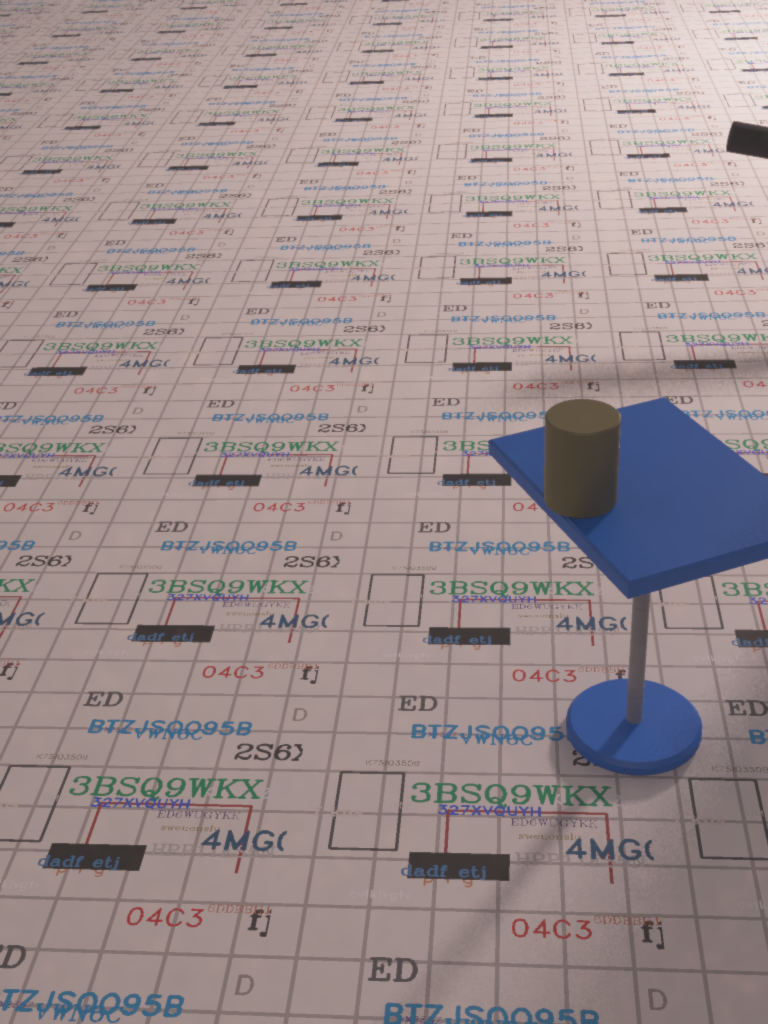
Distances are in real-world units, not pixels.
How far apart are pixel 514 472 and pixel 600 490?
2.07 inches

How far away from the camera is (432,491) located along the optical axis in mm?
781

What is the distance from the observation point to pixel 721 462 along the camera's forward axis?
534mm

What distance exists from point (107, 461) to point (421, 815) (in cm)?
36.7

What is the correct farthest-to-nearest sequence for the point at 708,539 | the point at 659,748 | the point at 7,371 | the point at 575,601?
the point at 7,371
the point at 575,601
the point at 659,748
the point at 708,539

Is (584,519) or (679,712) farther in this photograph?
(679,712)

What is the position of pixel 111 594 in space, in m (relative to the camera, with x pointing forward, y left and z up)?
(0.710, 0.146, -0.044)

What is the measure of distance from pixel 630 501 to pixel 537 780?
13.8cm

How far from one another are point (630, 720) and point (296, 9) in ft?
5.211

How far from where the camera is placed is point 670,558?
1.574ft

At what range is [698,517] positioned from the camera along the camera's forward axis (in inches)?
19.74

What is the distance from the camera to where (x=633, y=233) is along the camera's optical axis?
111.2cm

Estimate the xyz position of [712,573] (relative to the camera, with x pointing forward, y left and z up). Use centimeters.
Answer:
(48.2, -11.9, -2.2)

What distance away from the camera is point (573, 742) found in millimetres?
587

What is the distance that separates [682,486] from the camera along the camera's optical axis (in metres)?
0.521

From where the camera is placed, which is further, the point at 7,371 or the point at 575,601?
the point at 7,371

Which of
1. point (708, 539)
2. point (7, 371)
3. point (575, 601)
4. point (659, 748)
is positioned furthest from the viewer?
point (7, 371)

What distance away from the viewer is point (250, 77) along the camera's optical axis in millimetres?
1614

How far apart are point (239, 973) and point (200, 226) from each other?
814 millimetres

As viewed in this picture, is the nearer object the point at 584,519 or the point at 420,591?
the point at 584,519

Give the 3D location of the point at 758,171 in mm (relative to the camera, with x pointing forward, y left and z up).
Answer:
(1227, -346, 315)

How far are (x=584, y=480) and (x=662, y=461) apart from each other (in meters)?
0.058

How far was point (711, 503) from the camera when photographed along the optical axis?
1.670ft
